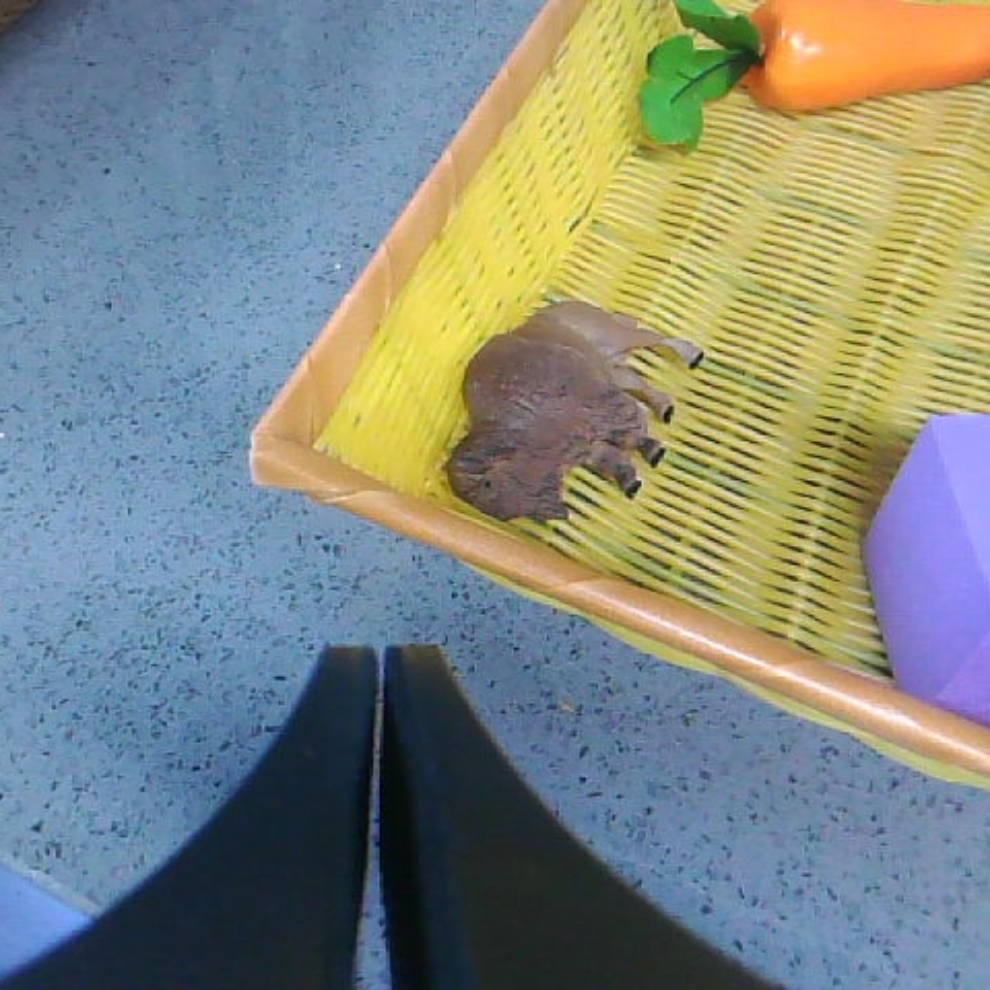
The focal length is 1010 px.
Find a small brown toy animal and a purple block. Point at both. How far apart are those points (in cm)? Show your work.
Small brown toy animal: pixel (553, 397), depth ~ 28.6 cm
Purple block: pixel (955, 541), depth ~ 24.1 cm
Difference in the image plane ~ 9.4 cm
Depth difference = 28.6 - 24.1 = 4.5 cm
Total distance = sqrt(difference in the image plane**2 + depth difference**2) = sqrt(9.4**2 + 4.5**2) = 10.4 cm
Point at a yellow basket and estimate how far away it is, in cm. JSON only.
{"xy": [846, 256], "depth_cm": 36.4}
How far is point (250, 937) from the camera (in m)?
0.06
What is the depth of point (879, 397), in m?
0.33
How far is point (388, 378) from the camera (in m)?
0.27
